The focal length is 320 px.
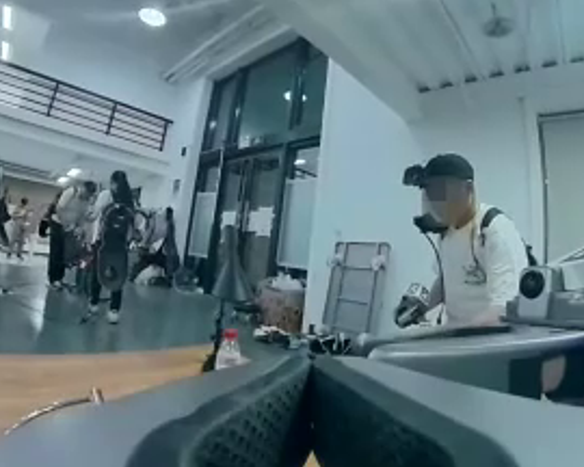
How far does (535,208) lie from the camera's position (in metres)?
2.360

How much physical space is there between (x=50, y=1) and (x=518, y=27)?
729.9cm

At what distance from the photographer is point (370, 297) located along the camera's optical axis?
124.72 inches

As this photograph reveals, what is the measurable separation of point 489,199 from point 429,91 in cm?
125.5

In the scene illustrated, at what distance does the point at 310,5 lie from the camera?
1.751 meters

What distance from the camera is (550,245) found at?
234.2 centimetres

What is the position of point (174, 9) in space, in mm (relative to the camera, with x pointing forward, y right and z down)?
(4814, -2141, -3910)

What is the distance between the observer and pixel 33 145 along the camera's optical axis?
5150mm

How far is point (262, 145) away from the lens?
202.20 inches

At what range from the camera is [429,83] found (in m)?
2.819

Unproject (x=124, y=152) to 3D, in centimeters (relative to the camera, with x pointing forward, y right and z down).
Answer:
(606.4, -340.0, -158.2)

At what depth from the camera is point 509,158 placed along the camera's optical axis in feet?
8.320

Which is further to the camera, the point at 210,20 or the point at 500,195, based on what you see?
the point at 210,20

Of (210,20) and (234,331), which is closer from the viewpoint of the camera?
(234,331)

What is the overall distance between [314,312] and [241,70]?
490.8 centimetres

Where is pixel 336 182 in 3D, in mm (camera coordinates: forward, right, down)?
(3720, 515, -590)

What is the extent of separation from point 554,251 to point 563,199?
0.463 m

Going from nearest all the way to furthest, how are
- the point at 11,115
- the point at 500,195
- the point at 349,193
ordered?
the point at 500,195 < the point at 349,193 < the point at 11,115

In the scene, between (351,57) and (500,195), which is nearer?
(351,57)

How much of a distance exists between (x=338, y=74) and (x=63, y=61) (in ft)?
17.766

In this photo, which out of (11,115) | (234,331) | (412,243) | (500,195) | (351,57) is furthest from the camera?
(11,115)

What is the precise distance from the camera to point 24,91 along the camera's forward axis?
4.830m

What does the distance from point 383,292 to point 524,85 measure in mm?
2393
